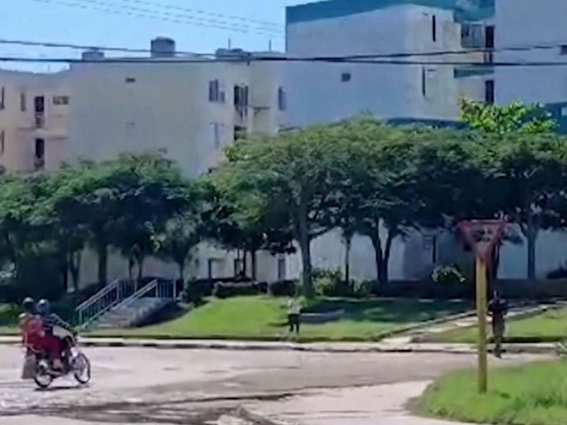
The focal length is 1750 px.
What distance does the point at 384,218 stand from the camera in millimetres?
67152

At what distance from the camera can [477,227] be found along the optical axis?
75.2 ft

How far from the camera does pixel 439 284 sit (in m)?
69.2

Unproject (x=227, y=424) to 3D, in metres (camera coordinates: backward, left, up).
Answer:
(-23.49, 0.75, -2.84)

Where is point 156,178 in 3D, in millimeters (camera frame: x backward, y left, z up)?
(-74206, 5370, 1420)

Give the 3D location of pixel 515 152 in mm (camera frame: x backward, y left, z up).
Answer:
(-64628, -8584, 2242)

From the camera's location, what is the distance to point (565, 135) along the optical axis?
71.2 metres

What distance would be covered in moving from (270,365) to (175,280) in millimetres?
36915

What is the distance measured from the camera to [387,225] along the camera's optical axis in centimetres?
6796

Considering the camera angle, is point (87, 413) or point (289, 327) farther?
point (289, 327)

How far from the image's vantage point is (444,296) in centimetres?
6758

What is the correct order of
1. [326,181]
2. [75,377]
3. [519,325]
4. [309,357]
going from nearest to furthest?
[75,377], [309,357], [519,325], [326,181]

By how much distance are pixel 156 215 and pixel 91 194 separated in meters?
2.92

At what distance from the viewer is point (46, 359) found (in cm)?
3235

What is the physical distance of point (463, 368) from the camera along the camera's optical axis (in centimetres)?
3597

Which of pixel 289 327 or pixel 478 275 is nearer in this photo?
pixel 478 275

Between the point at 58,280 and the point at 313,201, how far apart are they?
15.6 m

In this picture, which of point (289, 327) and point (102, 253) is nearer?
point (289, 327)

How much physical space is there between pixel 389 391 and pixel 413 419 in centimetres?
604

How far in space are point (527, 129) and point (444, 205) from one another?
202 inches

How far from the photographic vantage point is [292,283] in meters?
72.8

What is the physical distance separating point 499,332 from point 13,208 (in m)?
38.1

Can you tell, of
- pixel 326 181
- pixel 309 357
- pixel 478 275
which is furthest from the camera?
pixel 326 181
